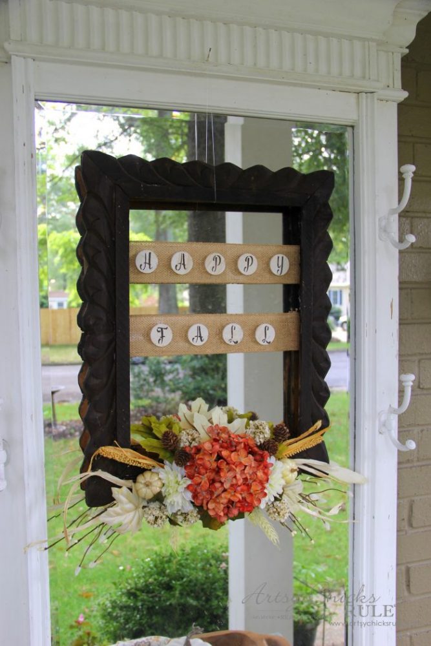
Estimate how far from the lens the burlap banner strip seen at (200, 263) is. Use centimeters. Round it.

Around 129 cm.

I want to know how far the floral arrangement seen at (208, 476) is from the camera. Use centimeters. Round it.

Around 121 cm.

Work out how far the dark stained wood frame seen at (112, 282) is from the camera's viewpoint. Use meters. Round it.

Around 1.24 m.

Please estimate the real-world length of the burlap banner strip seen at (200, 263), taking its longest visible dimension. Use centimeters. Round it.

Around 28 cm.

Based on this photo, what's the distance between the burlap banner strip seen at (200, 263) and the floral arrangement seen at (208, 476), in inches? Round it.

Around 14 in.

